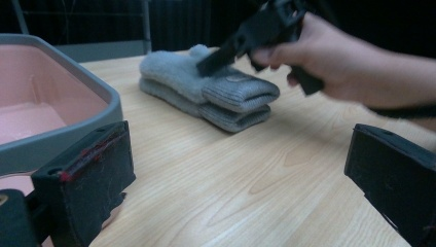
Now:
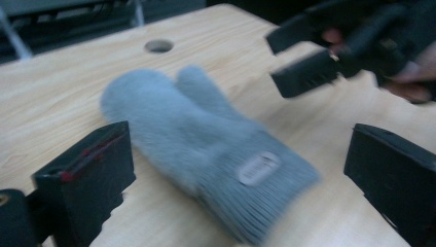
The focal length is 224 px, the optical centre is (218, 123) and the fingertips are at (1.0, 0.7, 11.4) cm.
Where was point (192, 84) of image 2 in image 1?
[198, 55]
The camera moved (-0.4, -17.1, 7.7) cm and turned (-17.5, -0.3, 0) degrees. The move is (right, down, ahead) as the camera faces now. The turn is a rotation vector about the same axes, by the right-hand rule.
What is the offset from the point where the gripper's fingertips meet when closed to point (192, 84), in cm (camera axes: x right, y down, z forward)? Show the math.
In image 1: (198, 55)
Lens distortion: small
With the camera's turn undone = (198, 55) rotated by (17.5, 0.3, 0) degrees = (196, -30)
Disparity in y = -30 - 84 = -114 px
Pixels from centre = -30 - 123 = -153 px
Depth = (focal length · move down - pixels from centre · move ahead) / disparity = (224 · (-17.1) - (-153) · 7.7) / (-114) = (-3830.4 - (-1178.1)) / (-114) = -2652.3 / (-114) = 23.3 cm
Right of the camera = (x - centre x) · depth / focal length = (192 - 218) · 23.3 / 224 = -2.7 cm
Down from the camera = (y - centre y) · depth / focal length = (84 - 123) · 23.3 / 224 = -4.1 cm
Offset = (right, down, depth) - fingertips = (-2.7, -4.1, 23.3) - (1.0, 0.7, 11.4) = (-3.7, -4.8, 11.9) cm
Between the fingers? no
